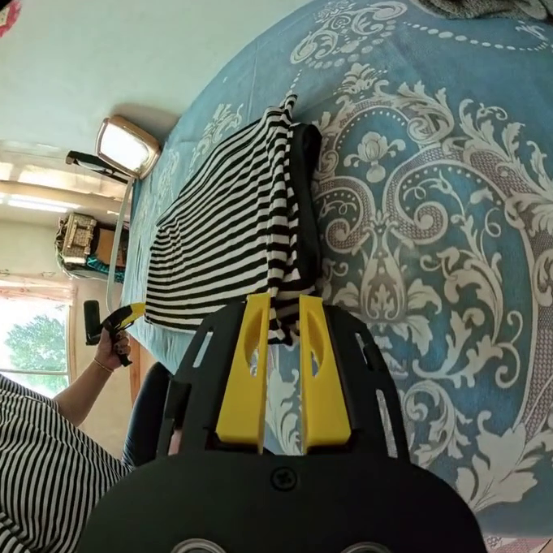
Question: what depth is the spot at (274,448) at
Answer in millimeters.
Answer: Estimated at 219 mm.

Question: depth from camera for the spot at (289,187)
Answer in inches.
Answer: That's 9.4 in.

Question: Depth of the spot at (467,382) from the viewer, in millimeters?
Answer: Roughly 110 mm from the viewpoint.

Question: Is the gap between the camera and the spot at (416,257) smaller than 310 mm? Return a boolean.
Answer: true

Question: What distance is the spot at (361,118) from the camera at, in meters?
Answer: Close to 0.213 m.

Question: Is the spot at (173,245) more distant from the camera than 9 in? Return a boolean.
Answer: true

